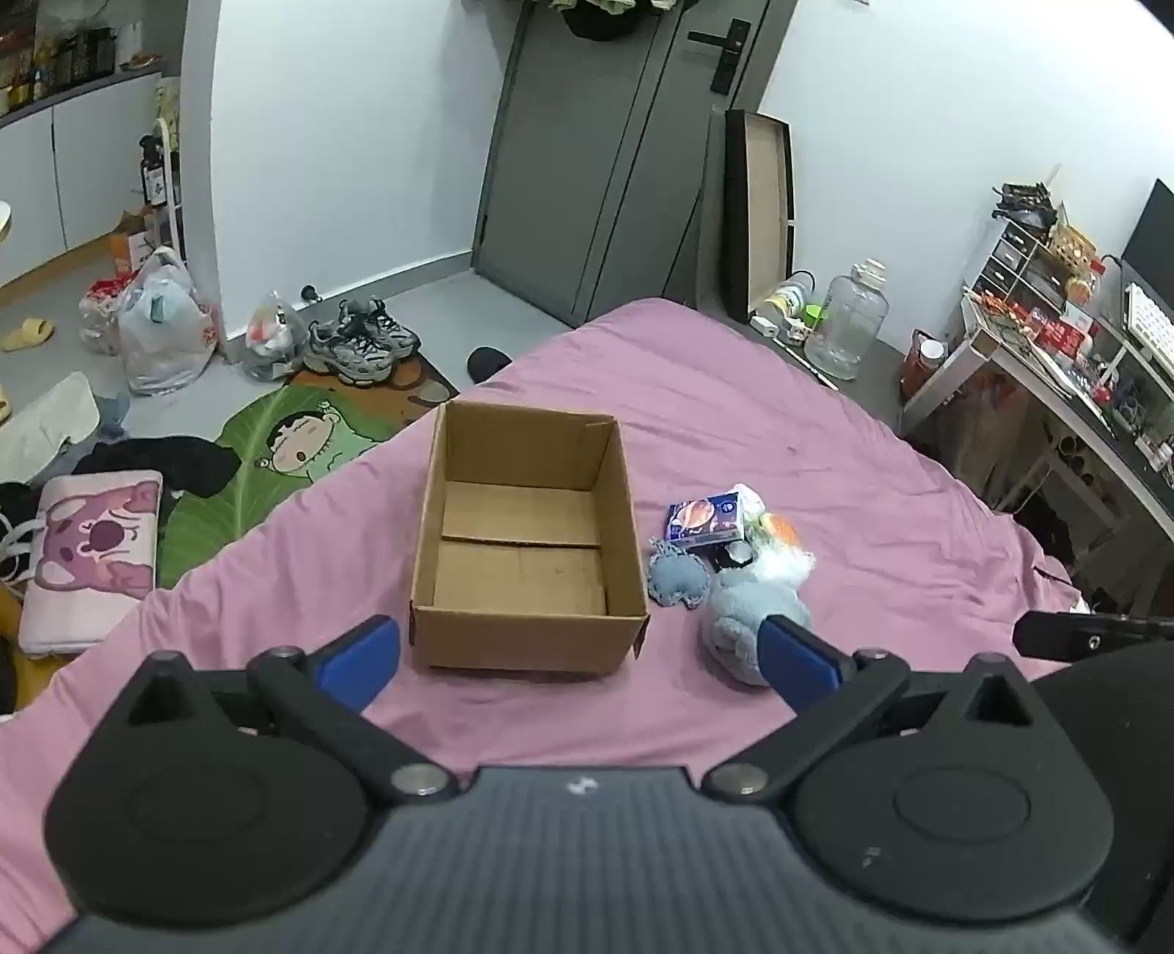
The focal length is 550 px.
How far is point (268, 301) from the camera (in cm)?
109.9
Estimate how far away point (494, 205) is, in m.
1.601
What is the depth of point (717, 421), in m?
0.669
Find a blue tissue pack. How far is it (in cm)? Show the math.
Location: (703, 521)
Edge pixels: (666, 528), (742, 515)
Size in pixels = √((742 − 666)² + (528 − 515)²) = 77 px
Physical size ≈ 7.4 cm
Distance = focal length × physical size / size in pixels = 550 × 7.4 / 77 = 52.9 cm
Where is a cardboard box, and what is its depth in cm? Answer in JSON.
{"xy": [527, 577], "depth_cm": 45.5}
